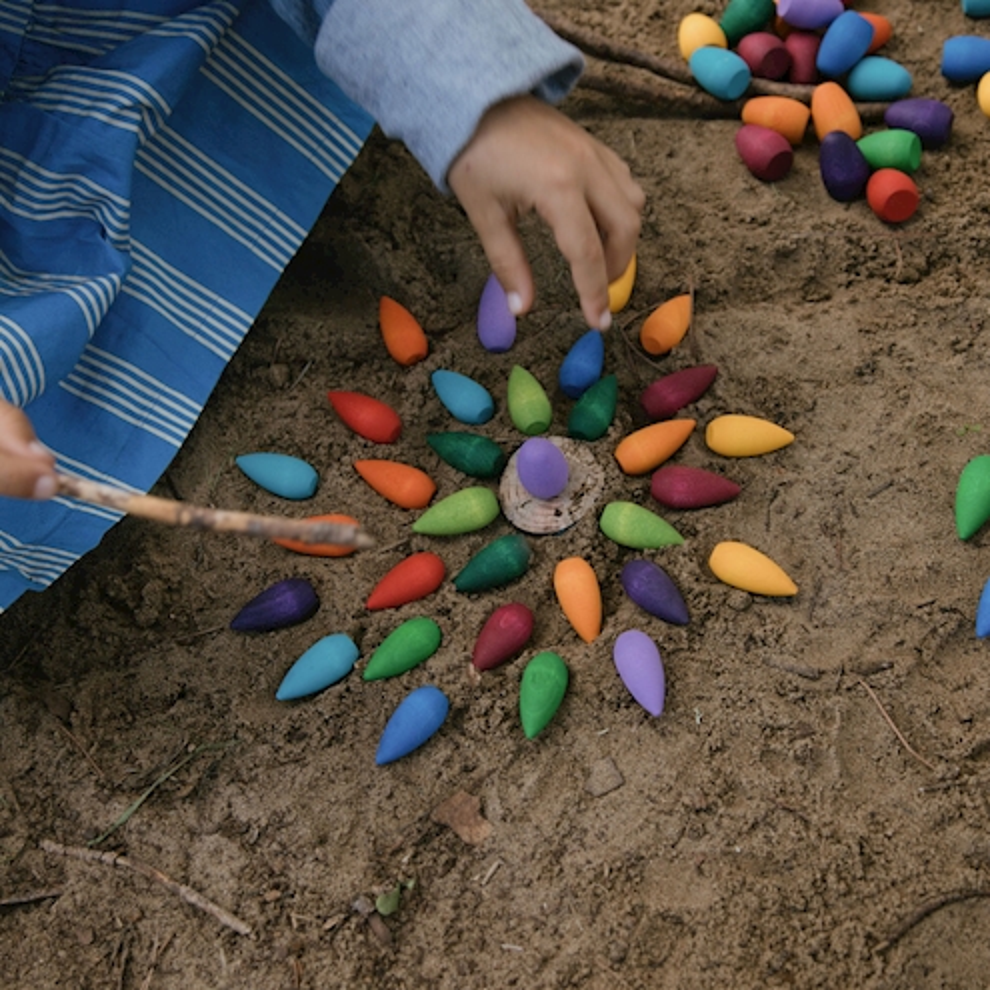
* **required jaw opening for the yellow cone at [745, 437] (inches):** 0.7
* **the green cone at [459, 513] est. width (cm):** 1.7
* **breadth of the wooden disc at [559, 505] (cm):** 4.6
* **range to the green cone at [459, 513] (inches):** 27.4
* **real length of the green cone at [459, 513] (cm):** 3.9
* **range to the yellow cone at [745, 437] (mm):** 704
